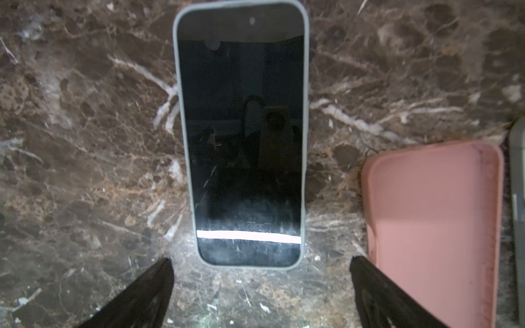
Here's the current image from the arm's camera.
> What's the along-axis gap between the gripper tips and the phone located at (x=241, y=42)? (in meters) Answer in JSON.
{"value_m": 0.06}
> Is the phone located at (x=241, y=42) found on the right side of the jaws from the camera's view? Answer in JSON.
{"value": false}
